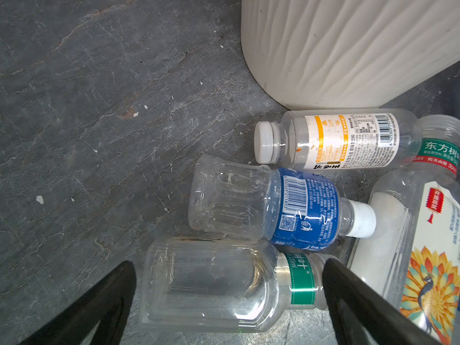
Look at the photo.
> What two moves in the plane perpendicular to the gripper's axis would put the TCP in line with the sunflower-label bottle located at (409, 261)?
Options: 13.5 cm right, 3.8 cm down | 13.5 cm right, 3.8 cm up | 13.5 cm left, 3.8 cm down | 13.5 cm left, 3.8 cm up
13.5 cm right, 3.8 cm down
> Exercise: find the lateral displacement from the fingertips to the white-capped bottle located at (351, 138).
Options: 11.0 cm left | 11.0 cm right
11.0 cm right
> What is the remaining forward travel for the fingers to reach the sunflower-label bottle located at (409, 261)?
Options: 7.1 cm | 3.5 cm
3.5 cm
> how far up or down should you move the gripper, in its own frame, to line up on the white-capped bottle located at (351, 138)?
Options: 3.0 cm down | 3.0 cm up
3.0 cm up
